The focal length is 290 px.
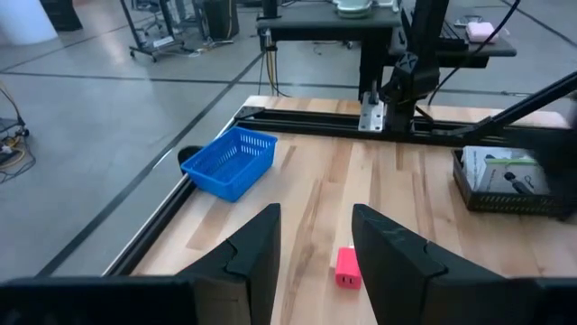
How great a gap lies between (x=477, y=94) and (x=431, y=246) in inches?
113.21

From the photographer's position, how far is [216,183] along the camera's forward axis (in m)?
0.481

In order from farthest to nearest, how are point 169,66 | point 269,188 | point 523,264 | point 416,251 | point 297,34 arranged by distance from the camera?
point 169,66
point 297,34
point 269,188
point 523,264
point 416,251

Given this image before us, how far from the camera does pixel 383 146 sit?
61.0 centimetres

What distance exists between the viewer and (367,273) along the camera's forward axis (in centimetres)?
9.0

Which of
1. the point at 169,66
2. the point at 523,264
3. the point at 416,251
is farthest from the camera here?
the point at 169,66

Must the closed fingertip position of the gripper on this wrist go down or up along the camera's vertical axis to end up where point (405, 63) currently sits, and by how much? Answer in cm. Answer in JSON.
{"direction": "up", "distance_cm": 20.0}

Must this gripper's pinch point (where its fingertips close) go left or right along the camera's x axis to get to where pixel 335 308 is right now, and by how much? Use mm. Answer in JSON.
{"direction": "right", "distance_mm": 45}

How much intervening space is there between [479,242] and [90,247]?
1789 mm

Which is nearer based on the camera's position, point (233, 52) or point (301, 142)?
point (301, 142)

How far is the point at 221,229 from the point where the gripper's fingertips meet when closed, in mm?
385

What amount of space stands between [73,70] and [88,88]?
0.776 m

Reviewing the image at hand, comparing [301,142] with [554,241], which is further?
[301,142]

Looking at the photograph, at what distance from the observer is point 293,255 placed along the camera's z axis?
16.42 inches

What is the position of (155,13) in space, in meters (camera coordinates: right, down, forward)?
(-2.004, -2.237, 4.281)

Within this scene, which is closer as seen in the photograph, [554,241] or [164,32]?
[554,241]

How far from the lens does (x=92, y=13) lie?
5.426m

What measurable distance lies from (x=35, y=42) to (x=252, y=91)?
4323 mm

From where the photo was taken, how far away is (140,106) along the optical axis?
9.196 ft

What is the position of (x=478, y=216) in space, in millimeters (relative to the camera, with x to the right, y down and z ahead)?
(290, 79, 449)

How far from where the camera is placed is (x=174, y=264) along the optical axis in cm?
42.1

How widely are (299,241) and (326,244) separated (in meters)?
0.040

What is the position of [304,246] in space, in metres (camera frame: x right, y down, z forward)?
(0.020, 0.119, 0.430)

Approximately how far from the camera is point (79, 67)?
3.769 meters

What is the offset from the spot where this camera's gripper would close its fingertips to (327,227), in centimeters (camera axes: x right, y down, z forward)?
(4.7, 7.7, 34.5)

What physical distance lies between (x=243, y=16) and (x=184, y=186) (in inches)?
189.12

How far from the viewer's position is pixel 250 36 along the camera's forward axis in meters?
4.400
